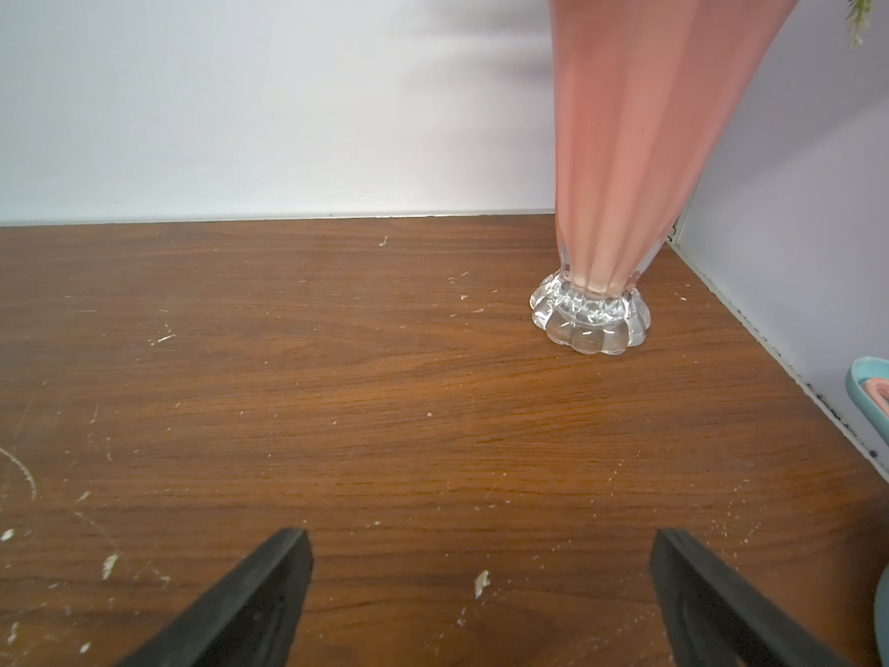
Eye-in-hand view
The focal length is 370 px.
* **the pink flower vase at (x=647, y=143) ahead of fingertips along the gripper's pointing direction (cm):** 14.7
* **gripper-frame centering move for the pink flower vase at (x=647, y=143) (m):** right by 0.089 and up by 0.084
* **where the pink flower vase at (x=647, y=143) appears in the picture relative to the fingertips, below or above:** above
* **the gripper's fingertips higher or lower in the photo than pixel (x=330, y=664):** higher
